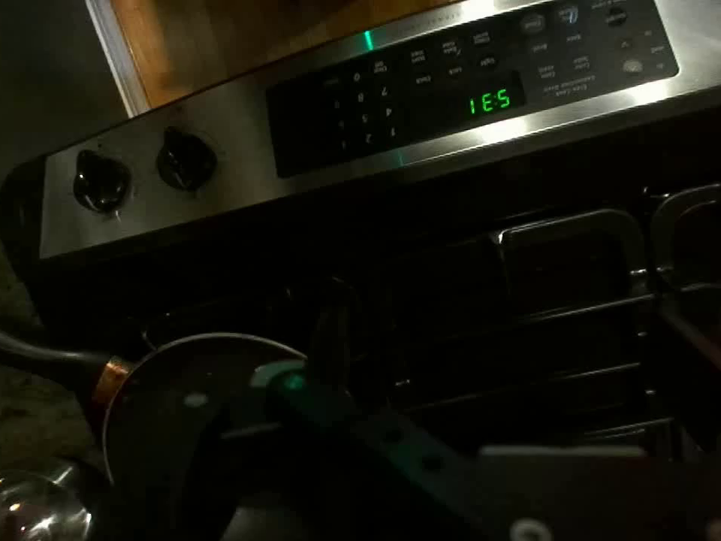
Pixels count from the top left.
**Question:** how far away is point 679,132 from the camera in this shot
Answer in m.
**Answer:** 0.399 meters

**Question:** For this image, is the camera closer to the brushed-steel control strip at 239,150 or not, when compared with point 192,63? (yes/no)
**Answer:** yes

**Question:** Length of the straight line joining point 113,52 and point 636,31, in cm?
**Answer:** 119.1 centimeters

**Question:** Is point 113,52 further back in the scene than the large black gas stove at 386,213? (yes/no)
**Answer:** yes

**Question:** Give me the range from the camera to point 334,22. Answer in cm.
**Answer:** 125.1 centimeters

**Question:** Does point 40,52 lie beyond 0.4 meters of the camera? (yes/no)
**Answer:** yes

